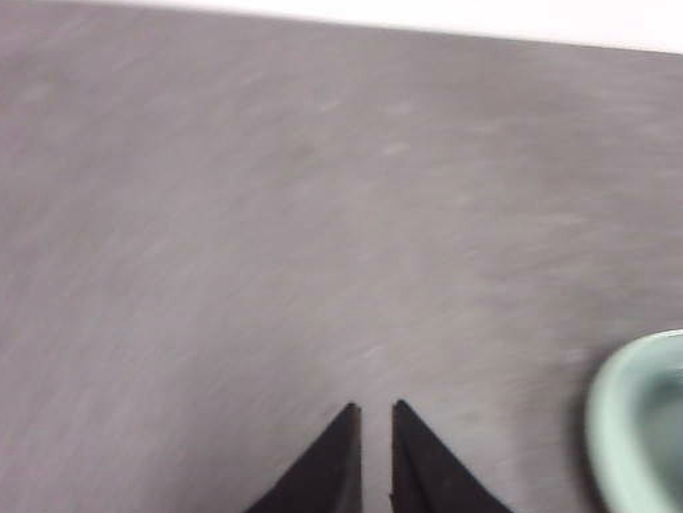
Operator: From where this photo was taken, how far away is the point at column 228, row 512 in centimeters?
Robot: Measured from the camera, the point at column 228, row 512 is 26.0 cm away.
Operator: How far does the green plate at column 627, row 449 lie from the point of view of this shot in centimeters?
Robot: The distance between the lens and the green plate at column 627, row 449 is 30.1 cm.
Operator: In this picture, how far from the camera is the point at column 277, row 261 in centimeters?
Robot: The range from the camera to the point at column 277, row 261 is 38.4 cm.
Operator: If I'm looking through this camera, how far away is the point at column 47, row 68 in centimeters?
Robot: The scene depth at the point at column 47, row 68 is 53.6 cm.
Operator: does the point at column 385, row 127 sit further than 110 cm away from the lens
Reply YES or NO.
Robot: NO
